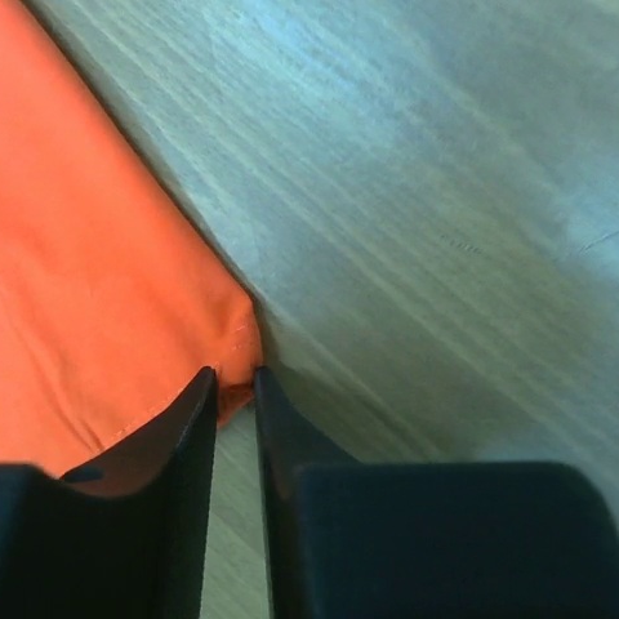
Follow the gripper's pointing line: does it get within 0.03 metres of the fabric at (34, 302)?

nope

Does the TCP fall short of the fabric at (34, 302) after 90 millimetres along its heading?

nope

